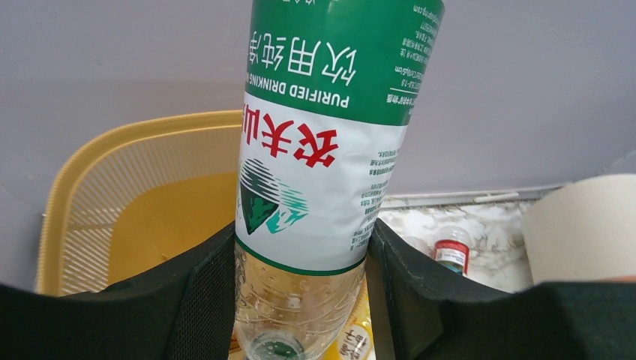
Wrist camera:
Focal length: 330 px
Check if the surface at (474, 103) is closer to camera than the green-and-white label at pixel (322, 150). no
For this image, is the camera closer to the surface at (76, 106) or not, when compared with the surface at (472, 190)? yes
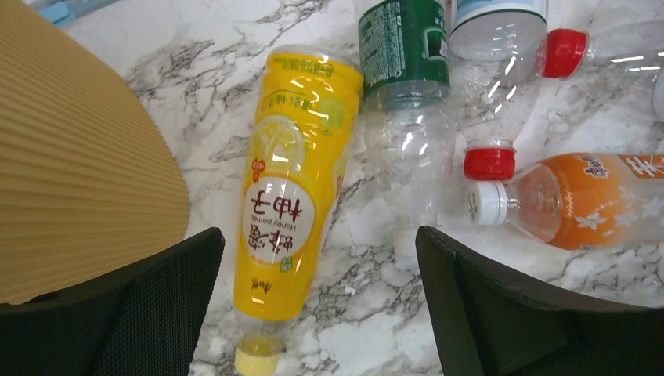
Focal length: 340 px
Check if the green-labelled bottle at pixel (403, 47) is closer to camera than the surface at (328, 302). yes
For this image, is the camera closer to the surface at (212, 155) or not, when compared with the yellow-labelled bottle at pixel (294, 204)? no
